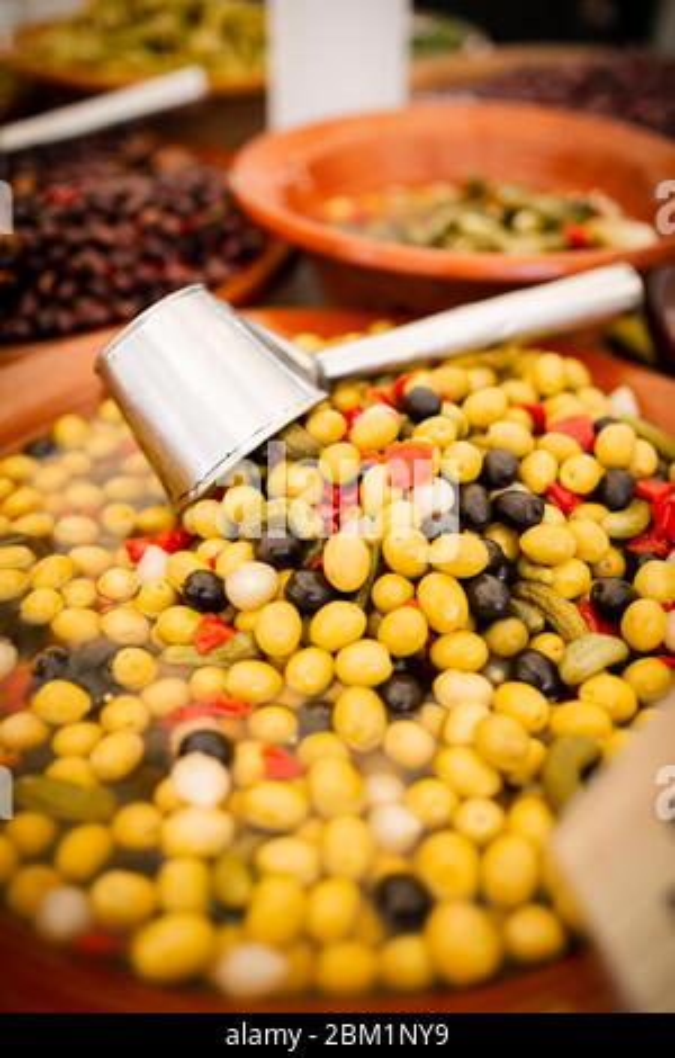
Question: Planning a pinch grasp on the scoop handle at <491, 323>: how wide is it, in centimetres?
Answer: Just about 2.3 centimetres.

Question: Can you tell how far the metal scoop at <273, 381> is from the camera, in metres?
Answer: Around 0.616 metres.

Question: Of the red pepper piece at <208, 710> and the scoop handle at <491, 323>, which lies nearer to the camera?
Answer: Pretty sure it's the red pepper piece.

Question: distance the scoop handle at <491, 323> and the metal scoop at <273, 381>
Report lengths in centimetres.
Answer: About 12.9 centimetres.

